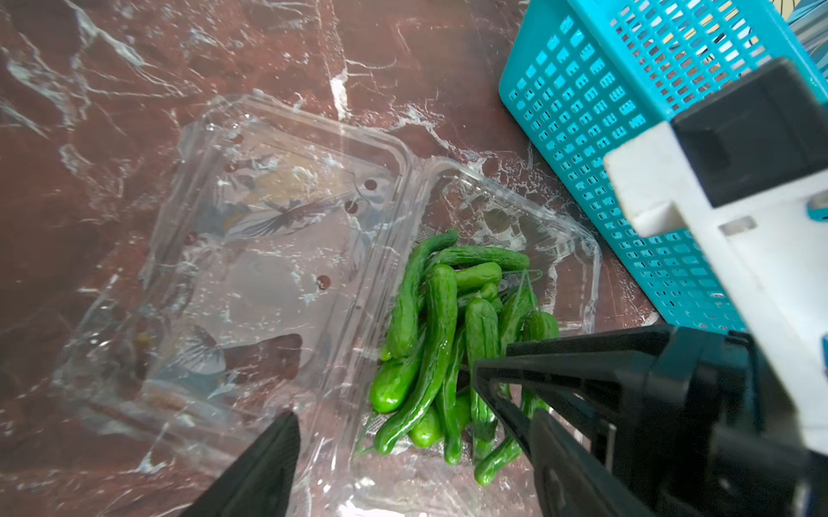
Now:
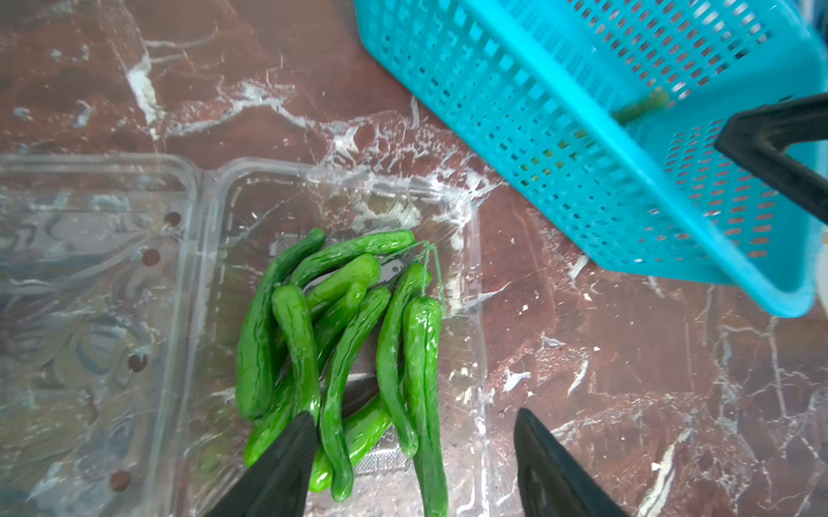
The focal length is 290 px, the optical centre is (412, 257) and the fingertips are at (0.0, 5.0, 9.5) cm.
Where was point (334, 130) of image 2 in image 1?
[469, 157]
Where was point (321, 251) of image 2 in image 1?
[458, 249]
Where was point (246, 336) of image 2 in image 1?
[405, 289]
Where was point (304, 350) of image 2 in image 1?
[451, 320]
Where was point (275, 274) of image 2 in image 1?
[424, 253]
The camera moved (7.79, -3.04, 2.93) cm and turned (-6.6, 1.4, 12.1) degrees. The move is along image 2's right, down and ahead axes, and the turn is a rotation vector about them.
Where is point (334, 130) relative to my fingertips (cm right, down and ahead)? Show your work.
Same point in image 1: (469, 157)
Lens distortion: small
Without the rotation = (469, 157) rotated by (6.6, -1.4, -12.1) degrees = (438, 109)
Parallax in x = 438 - 334 = 104 px
Pixels from centre = 438 - 412 = 26 px
Depth = (focal length · move right - pixels from centre · move ahead) / parallax = (290 · 7.79 - 26 · 2.93) / 104 = (2259.1 - 76.18) / 104 = 2182.92 / 104 = 21.0 cm
Right of the camera ≈ -5.7 cm
Down from the camera ≈ -8.6 cm
Offset = (right, down, depth) - fingertips = (-5.7, -8.6, 21.0) - (0.0, 5.0, 9.5) = (-5.7, -13.6, 11.5) cm
Between the fingers? no
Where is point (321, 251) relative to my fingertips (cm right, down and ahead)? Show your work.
Same point in image 1: (458, 249)
Lens distortion: small
Without the rotation = (458, 249) rotated by (6.6, -1.4, -12.1) degrees = (445, 207)
Parallax in x = 445 - 321 = 124 px
Pixels from centre = 445 - 412 = 33 px
Depth = (focal length · move right - pixels from centre · move ahead) / parallax = (290 · 7.79 - 33 · 2.93) / 124 = (2259.1 - 96.69) / 124 = 2162.41 / 124 = 17.4 cm
Right of the camera = (x - centre x) · depth / focal length = (321 - 412) · 17.4 / 290 = -5.5 cm
Down from the camera = (y - centre y) · depth / focal length = (251 - 257) · 17.4 / 290 = -0.4 cm
Offset = (right, down, depth) - fingertips = (-5.5, -0.4, 17.4) - (0.0, 5.0, 9.5) = (-5.5, -5.4, 7.9) cm
Between the fingers? no
